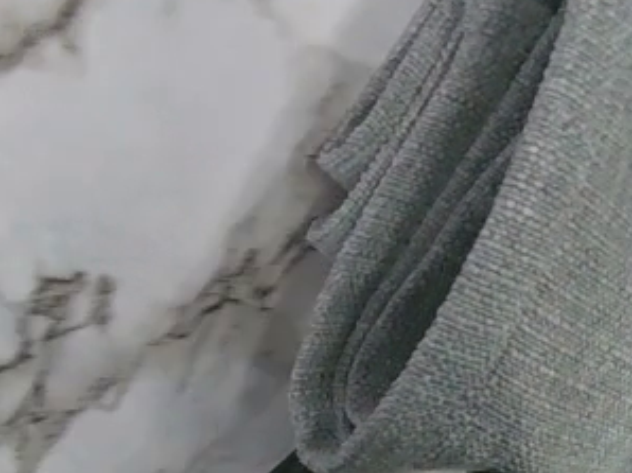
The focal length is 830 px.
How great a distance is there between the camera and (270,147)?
133 millimetres

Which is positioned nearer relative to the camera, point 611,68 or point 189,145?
point 611,68

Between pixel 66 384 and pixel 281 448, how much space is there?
0.04 m

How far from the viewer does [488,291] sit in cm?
11.1

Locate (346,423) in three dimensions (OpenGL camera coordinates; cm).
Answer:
(0.5, -2.9, -12.9)

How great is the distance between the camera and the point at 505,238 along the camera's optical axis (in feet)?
0.36

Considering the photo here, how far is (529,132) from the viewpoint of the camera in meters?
0.11

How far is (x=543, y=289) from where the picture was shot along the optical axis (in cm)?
11.3

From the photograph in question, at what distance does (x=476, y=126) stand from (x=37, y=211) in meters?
0.07

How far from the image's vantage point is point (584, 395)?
0.12 m

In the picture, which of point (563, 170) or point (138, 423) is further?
point (138, 423)

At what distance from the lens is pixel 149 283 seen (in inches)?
5.35

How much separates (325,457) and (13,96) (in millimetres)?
67

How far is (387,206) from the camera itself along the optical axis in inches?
4.97

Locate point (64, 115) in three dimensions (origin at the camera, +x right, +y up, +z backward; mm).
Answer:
(-35, 17, -127)

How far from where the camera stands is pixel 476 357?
0.369ft

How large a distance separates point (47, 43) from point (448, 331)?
0.07m

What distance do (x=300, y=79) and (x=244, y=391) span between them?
0.173 ft

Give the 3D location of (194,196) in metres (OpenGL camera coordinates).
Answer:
(-0.018, 0.006, -0.133)

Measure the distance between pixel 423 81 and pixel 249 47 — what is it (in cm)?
2.6

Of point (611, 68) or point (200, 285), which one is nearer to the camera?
point (611, 68)
